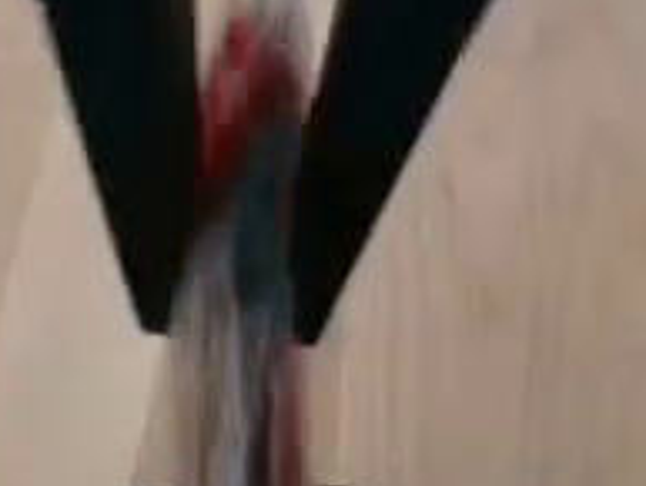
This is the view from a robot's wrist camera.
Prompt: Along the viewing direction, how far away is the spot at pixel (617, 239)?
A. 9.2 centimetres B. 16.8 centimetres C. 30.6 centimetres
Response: C

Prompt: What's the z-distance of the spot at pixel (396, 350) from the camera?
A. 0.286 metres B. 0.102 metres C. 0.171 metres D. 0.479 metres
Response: A

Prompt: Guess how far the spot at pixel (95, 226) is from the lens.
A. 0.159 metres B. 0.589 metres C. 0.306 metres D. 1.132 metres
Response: C

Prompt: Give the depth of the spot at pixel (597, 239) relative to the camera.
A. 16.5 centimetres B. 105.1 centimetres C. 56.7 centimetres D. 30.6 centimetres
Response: D

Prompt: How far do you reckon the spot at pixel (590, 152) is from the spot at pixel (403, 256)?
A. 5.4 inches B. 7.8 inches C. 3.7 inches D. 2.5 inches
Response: D

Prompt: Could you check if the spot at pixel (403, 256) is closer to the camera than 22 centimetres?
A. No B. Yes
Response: A

